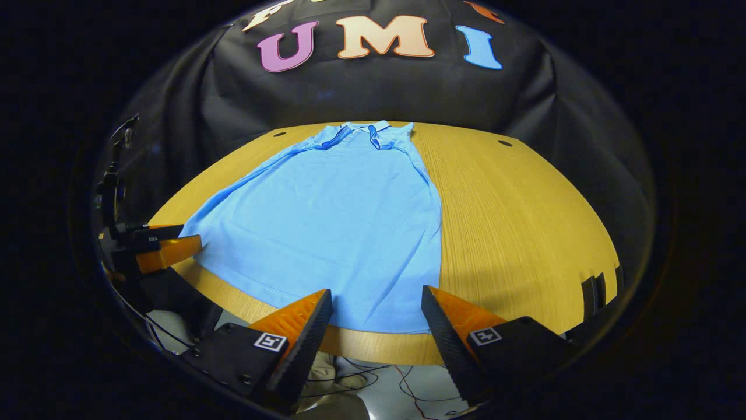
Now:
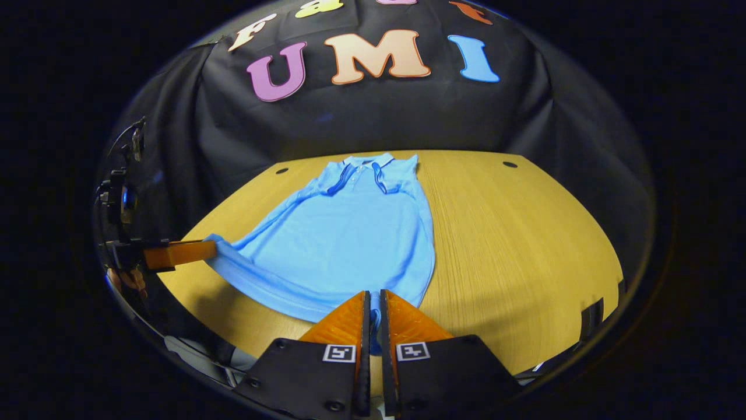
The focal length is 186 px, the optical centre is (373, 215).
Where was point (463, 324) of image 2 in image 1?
[456, 263]
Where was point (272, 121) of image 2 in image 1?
[275, 89]
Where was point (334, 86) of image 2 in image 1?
[340, 60]
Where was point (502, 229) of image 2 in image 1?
[493, 186]
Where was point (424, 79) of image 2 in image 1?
[427, 60]
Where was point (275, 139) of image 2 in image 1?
[276, 107]
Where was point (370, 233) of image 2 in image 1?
[360, 177]
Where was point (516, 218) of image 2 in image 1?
[507, 180]
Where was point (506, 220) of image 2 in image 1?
[497, 180]
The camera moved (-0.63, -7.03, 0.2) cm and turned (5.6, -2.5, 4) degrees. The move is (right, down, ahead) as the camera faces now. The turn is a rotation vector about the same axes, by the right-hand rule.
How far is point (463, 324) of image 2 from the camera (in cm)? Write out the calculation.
Match in image 1: (456, 263)
Lens distortion: too large to triangulate
Estimated depth ≈ 15.0 cm
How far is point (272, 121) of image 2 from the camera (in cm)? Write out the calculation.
Match in image 1: (275, 89)
Lens distortion: too large to triangulate
Estimated depth ≈ 59.8 cm
